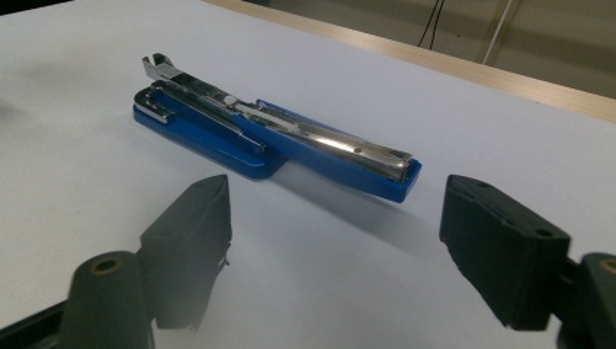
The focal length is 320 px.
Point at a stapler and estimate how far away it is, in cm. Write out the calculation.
Position in the image: (249, 134)
Endpoints: (256, 177), (283, 110)
Span in pixels = √((283 - 256)² + (177 - 110)²) = 72 px
Actual span ≈ 4.5 cm
Distance from the camera = focal length · actual span / span in pixels = 320 · 4.5 / 72 = 20.0 cm
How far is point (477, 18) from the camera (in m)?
1.199
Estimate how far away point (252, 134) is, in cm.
19.6
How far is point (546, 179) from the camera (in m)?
0.203
